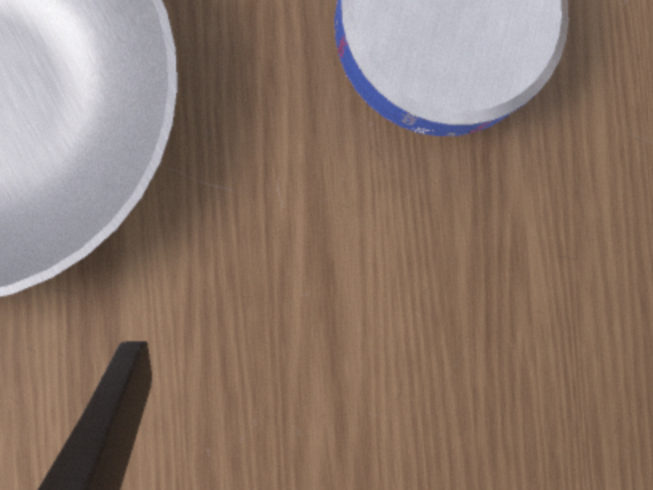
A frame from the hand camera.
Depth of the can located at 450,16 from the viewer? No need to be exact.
376 mm

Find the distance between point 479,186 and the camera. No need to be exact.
409 mm

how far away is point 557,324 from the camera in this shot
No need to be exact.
408 mm

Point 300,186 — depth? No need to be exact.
403 mm

